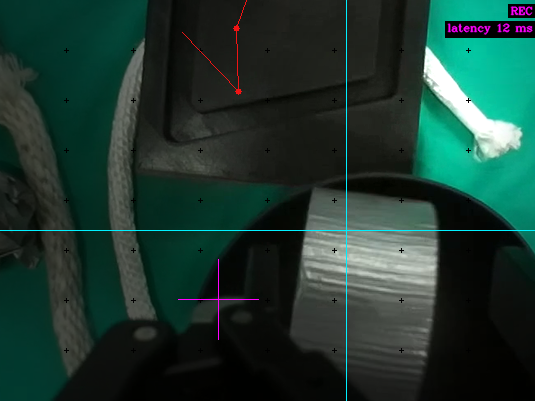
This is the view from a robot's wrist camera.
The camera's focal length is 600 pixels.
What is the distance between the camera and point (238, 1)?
31.2 centimeters
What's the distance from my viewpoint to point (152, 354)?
10.7 centimeters
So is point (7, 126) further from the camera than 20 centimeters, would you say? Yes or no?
yes
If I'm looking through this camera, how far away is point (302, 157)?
31.6 centimeters
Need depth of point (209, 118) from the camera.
31.7 centimeters
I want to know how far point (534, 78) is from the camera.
35.0 centimeters
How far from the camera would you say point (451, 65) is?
34.8 centimeters
